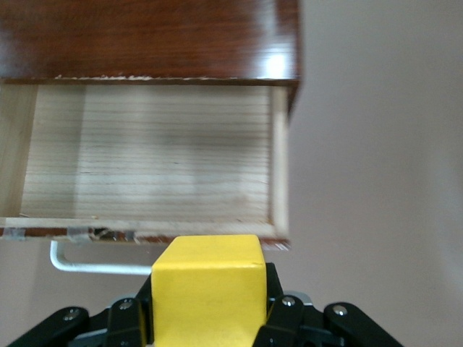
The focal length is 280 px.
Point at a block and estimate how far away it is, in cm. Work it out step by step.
Pixel: (210, 281)
Edge pixels: (152, 290), (265, 290)
Span in the image = 265 - 152 = 113 px
Physical span ≈ 4.9 cm
Depth = focal length · physical span / span in the image = 280 · 4.9 / 113 = 12.1 cm
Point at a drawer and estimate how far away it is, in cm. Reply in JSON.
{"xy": [140, 164], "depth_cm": 32.5}
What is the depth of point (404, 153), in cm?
43.7
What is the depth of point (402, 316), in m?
0.387
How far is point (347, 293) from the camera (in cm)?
39.6
